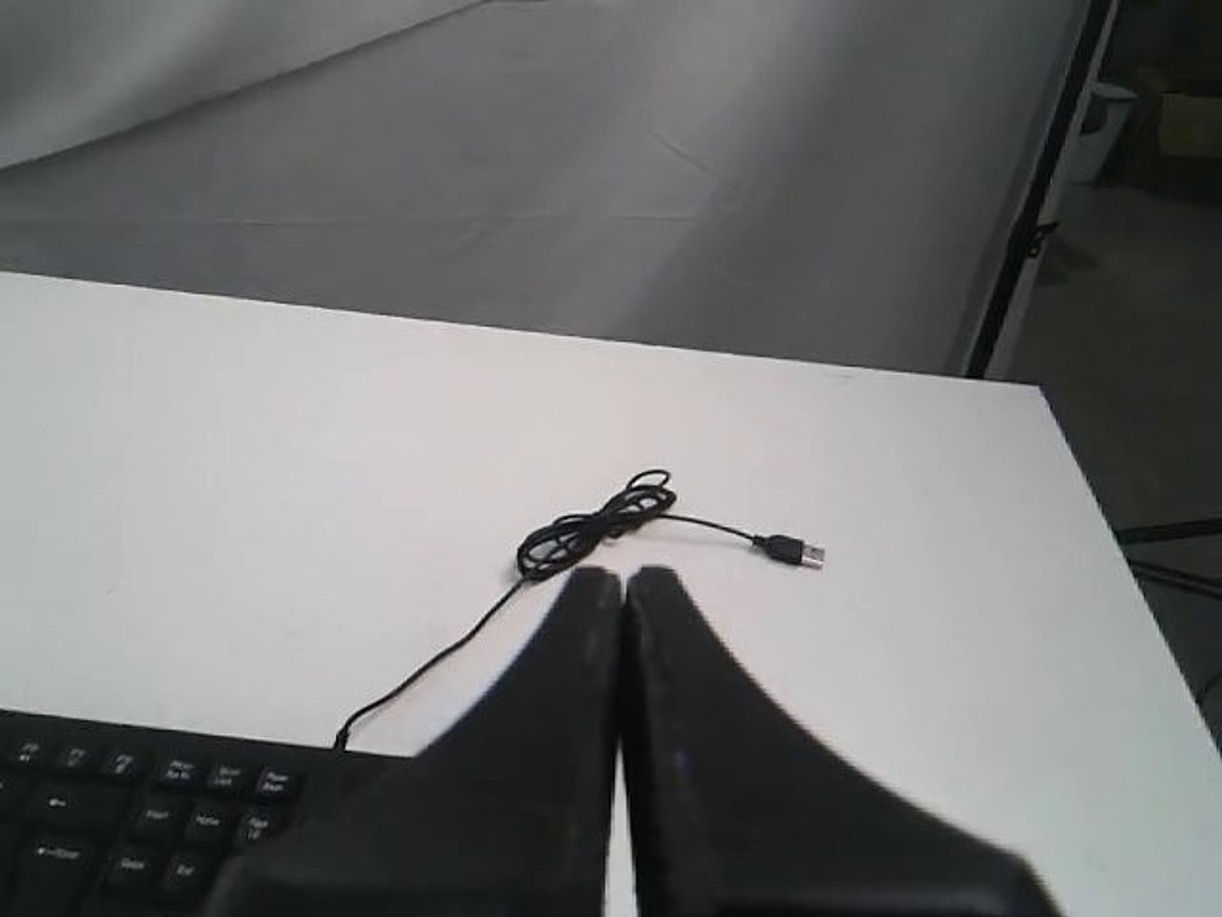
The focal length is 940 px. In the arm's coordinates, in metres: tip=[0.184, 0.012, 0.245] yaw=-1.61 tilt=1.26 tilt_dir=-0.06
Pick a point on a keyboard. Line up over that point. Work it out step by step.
Keyboard: pixel (125, 820)
Spot straight below the gripper: below the image
Offset right in the image ≈ -0.169 m
Offset up in the image ≈ 0.118 m
Image right, in the arm's axes = (cos(yaw), sin(yaw)) = (cos(-1.61), sin(-1.61)) = (-0.039, -0.999)
Image up, in the arm's axes = (-sin(yaw), cos(yaw)) = (0.999, -0.039)
Move = offset right · image right + offset up · image up = -0.169 · (-0.039, -0.999) + 0.118 · (0.999, -0.039) = (0.124, 0.164) m
Target = tip + move = (0.184, 0.012) + (0.124, 0.164) = (0.308, 0.176) m
Length of the move = √(0.124² + 0.164²) = 0.206 m
Lined up already (within 0.02 m)? 0.206 ≥ 0.02, so no
